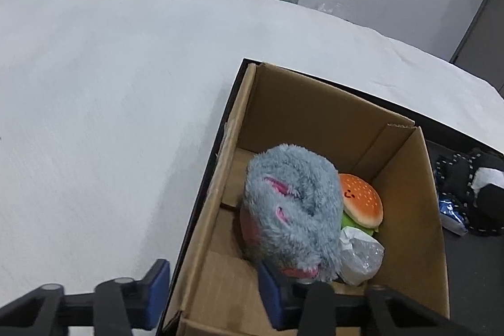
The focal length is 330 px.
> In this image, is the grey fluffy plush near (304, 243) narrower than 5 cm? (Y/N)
N
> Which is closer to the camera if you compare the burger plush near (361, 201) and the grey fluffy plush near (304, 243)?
grey fluffy plush
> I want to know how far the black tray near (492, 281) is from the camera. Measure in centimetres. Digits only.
26
